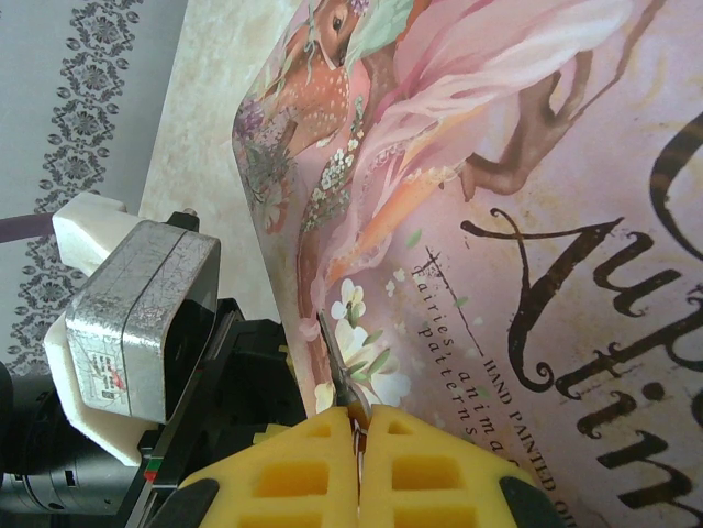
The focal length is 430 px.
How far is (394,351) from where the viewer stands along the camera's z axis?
0.10m

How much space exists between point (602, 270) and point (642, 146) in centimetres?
2.0

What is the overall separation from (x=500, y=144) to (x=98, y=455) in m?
0.17

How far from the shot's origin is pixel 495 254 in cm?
8.5

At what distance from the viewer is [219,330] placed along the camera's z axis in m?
0.18

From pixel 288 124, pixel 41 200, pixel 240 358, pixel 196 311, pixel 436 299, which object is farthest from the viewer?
pixel 41 200

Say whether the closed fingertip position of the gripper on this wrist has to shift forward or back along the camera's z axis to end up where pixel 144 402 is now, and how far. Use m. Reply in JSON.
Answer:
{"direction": "forward", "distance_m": 0.020}

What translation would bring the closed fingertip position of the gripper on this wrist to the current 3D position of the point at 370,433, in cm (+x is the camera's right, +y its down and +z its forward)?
(0.3, -0.6, -1.6)

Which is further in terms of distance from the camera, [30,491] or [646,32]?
[30,491]

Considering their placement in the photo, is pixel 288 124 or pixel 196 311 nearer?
pixel 196 311

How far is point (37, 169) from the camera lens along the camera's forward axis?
1.794ft

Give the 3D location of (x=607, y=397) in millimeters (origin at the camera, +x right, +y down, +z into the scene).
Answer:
(40, 20, 67)

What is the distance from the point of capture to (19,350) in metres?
0.60

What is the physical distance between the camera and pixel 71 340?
0.10 meters

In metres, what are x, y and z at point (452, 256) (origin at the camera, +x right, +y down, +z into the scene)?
(0.021, -0.003, 0.093)

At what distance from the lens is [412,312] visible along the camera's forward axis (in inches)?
3.91

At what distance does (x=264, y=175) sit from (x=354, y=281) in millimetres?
63

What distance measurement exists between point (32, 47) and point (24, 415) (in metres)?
0.53

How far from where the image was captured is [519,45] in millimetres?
86

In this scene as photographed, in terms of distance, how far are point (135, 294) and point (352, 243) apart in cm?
5.5

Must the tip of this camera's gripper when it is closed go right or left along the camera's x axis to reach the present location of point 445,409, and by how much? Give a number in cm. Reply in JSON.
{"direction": "right", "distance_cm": 1.9}

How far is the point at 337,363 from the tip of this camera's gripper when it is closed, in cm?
1.8

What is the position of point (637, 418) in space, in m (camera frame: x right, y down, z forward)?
(0.043, 0.023, 0.064)

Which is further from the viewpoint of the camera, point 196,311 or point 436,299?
point 196,311

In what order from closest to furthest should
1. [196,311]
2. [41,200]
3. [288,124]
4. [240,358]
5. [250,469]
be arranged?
[250,469] → [196,311] → [288,124] → [240,358] → [41,200]

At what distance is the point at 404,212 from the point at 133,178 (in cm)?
61.8

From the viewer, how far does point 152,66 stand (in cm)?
58.5
